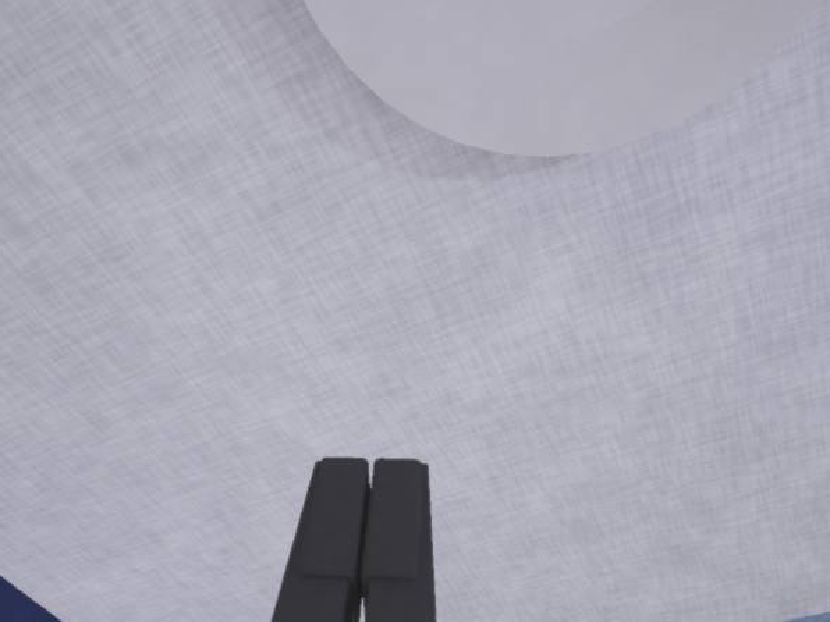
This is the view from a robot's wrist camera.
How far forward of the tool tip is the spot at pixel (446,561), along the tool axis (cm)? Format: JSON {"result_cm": 23.0}
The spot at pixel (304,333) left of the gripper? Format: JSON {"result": true}
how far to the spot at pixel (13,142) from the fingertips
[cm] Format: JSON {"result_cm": 30.6}
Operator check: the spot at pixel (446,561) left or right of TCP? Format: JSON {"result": "right"}
